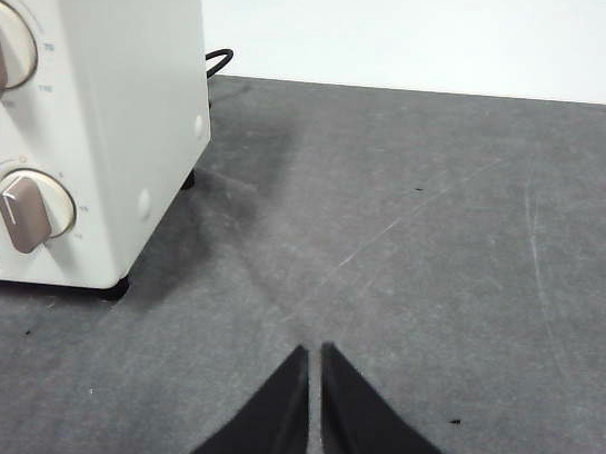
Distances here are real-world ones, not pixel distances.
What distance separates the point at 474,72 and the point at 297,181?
13.17 inches

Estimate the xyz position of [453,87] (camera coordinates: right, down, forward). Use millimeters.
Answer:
(194, -180, 652)

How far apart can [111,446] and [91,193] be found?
11.6 cm

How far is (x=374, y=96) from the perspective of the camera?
647 mm

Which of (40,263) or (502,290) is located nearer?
(40,263)

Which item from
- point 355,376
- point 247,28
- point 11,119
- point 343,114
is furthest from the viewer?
point 247,28

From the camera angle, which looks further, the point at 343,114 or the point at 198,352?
the point at 343,114

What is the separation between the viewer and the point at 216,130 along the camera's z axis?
1.732 ft

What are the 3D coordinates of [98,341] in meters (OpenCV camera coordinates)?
(-0.112, 0.063, 0.276)

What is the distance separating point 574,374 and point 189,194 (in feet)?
0.988

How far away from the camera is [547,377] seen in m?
0.268

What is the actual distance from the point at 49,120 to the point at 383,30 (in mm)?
499

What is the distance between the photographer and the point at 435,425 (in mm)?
240

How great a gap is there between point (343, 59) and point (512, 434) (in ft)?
1.718

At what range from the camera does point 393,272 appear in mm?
340

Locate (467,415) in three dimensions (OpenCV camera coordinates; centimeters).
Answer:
(8.2, 9.4, 24.5)

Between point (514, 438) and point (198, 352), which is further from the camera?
point (198, 352)

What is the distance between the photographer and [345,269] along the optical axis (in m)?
0.339

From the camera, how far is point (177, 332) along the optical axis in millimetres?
284

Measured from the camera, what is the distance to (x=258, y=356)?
272 mm

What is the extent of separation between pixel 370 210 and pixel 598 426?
0.715ft

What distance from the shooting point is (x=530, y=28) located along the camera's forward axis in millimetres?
601

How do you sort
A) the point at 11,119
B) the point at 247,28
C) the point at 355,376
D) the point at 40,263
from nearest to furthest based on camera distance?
1. the point at 355,376
2. the point at 11,119
3. the point at 40,263
4. the point at 247,28
